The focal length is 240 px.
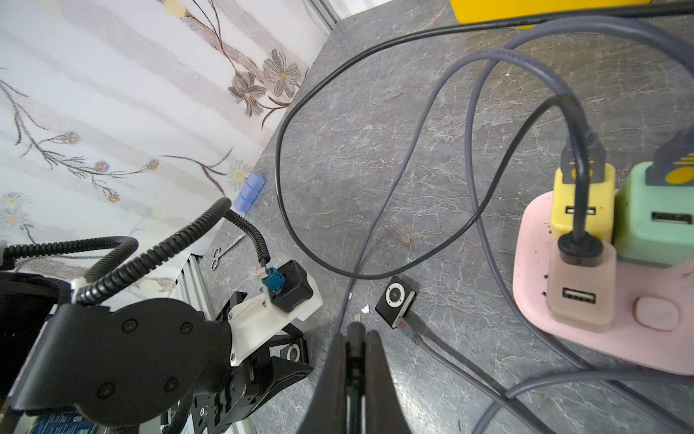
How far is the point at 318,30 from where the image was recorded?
0.704m

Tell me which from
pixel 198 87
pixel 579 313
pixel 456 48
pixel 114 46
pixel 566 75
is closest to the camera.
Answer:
pixel 579 313

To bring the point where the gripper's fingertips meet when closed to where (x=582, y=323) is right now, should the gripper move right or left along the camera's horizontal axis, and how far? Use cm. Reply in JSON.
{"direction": "right", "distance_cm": 11.9}

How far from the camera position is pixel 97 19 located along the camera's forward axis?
455 millimetres

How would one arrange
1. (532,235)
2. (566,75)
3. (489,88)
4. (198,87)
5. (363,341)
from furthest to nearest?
(198,87), (489,88), (566,75), (532,235), (363,341)

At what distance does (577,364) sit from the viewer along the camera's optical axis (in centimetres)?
16.2

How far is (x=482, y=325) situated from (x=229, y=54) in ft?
2.350

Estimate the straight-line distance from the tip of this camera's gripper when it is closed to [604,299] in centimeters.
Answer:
12.4

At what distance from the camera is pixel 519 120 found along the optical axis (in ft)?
0.832

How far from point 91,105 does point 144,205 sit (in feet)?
0.681

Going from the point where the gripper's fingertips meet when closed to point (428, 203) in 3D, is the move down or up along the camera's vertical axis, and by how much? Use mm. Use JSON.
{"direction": "up", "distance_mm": 59}

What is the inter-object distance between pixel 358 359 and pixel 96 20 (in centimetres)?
71.6

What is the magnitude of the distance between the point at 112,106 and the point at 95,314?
22.85 inches

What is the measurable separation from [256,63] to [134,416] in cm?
69.6

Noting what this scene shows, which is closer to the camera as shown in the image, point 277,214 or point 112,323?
point 112,323

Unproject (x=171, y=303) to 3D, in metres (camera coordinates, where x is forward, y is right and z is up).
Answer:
(0.146, -0.108, -0.052)

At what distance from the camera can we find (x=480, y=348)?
7.99 inches

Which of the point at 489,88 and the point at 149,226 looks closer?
the point at 489,88

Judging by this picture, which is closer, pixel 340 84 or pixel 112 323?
pixel 112 323

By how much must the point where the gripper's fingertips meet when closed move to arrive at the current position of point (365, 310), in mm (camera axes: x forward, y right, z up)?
(187, 15, -56)

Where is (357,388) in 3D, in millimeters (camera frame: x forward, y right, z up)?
(76, 2, -52)

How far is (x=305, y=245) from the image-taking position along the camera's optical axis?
1.284 ft

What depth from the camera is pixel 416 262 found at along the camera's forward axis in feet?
0.823

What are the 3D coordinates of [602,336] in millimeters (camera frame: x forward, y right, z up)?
(143, 147, -69)

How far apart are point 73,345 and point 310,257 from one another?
0.263 metres

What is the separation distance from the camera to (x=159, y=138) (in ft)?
1.837

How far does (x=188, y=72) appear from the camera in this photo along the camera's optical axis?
557mm
